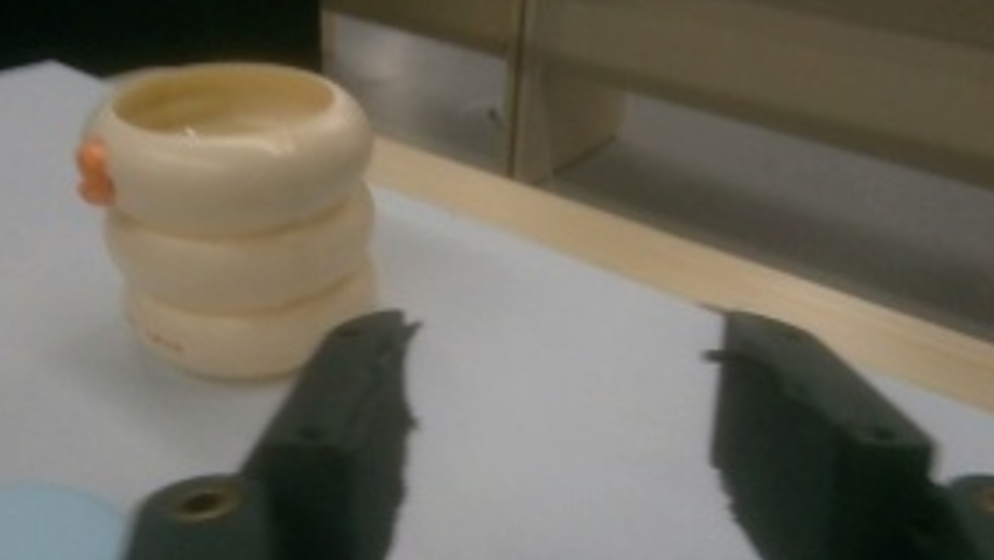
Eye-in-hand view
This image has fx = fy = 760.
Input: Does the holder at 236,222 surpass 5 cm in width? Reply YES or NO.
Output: YES.
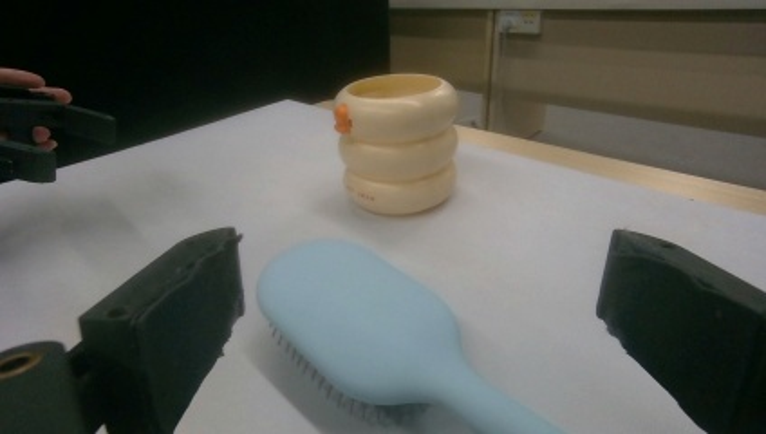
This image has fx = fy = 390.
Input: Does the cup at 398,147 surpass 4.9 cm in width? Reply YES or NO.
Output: YES.
